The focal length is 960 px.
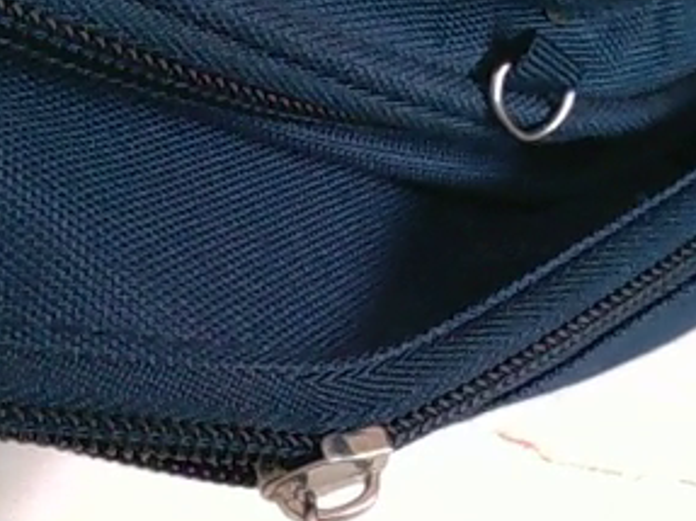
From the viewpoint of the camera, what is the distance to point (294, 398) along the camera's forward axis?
100 millimetres

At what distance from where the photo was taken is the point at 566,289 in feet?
0.358

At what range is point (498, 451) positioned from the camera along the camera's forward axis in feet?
0.611

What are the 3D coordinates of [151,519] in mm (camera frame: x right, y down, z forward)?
(-32, 43, 154)

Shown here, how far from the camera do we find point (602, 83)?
113 millimetres

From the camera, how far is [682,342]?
210 mm

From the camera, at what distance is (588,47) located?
0.360ft

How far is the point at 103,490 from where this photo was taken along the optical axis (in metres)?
0.151

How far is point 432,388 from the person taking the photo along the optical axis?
0.342ft

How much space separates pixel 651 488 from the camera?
0.202m
